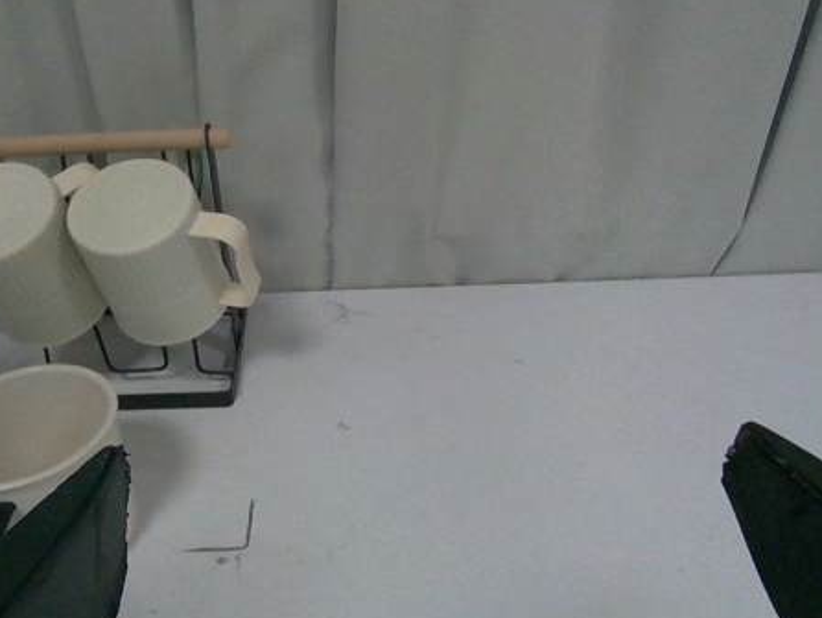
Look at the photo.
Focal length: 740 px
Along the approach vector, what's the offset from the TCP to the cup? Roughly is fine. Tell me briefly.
The approach-axis offset between the TCP and the cup is 24 cm.

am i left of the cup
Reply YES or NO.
NO.

